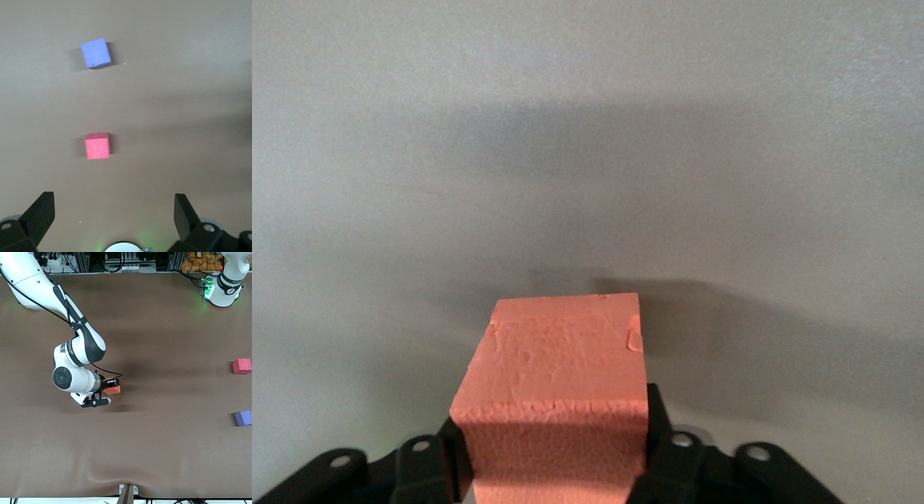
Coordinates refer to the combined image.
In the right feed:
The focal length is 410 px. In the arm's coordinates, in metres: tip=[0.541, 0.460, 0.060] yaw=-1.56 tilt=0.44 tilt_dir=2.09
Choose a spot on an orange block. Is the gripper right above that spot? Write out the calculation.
Orange block: pixel (557, 379)
Where the gripper would land: (563, 401)
Error right in the picture ≈ 0.011 m
Error up in the picture ≈ 0.031 m
Picture right, in the arm's axes = (cos(yaw), sin(yaw)) = (cos(-1.56), sin(-1.56)) = (0.011, -1.000)
Picture up, in the arm's axes = (-sin(yaw), cos(yaw)) = (1.000, 0.011)
Move = error right · picture right + error up · picture up = 0.011 · (0.011, -1.000) + 0.031 · (1.000, 0.011) = (0.031, -0.011) m
Goal = tip + move = (0.541, 0.460) + (0.031, -0.011) = (0.572, 0.449) m
Distance to move = √(0.031² + (-0.011)²) = 0.033 m
Lined up (within 0.02 m)? 0.033 ≥ 0.02, so no
